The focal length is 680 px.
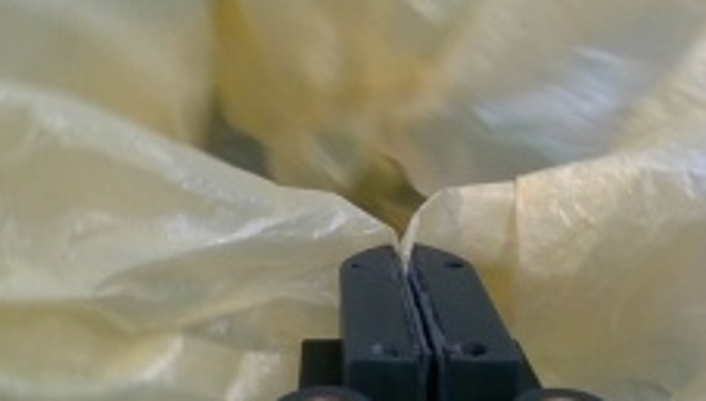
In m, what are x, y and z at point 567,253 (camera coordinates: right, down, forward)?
(0.041, 0.010, 0.130)

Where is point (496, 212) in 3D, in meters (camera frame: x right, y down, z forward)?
(0.028, 0.003, 0.133)

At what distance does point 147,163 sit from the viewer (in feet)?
0.492

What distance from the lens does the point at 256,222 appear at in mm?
144

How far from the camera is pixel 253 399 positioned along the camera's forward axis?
133 mm

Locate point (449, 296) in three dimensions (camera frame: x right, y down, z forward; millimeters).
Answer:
(13, 13, 93)

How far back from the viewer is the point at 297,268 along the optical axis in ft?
0.467

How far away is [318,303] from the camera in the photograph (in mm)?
141

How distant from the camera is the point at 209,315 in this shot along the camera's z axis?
143 millimetres

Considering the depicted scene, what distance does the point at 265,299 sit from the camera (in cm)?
14.3

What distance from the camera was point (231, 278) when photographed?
0.469ft

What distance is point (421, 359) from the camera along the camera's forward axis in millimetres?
79
